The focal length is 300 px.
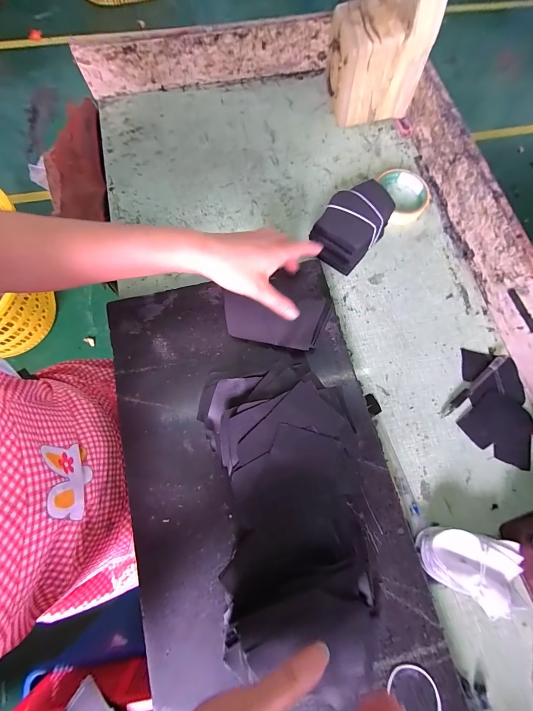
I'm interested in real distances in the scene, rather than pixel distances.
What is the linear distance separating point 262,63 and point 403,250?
0.436 meters

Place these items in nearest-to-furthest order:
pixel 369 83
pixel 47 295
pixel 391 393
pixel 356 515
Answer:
1. pixel 356 515
2. pixel 391 393
3. pixel 369 83
4. pixel 47 295

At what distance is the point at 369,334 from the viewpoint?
0.423 m

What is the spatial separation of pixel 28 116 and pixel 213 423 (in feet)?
7.441

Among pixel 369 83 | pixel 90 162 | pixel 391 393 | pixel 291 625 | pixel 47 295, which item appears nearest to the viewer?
pixel 291 625

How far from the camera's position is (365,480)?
0.348 metres

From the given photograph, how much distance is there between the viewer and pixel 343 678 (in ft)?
0.943

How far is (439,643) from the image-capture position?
0.306 meters

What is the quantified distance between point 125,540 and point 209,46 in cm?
76.5

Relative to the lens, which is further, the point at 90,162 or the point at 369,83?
the point at 90,162

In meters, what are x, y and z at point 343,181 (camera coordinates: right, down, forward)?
(0.129, -0.291, 0.495)

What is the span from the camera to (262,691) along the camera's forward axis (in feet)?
0.628

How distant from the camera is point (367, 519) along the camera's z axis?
33.5 cm

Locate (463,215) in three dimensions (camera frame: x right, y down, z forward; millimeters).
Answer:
(306, -217, 458)

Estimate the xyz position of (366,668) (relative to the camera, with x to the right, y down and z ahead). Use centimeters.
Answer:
(9.8, 30.7, 29.0)

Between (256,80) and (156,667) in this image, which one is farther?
(256,80)

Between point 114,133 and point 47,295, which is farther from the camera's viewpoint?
point 47,295

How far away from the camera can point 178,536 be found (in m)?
0.325

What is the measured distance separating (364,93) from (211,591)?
0.723 meters

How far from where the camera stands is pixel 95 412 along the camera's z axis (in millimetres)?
376

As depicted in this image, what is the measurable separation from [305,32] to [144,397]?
66.1 centimetres

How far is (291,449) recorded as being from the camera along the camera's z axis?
1.034ft

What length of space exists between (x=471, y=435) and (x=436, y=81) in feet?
1.784
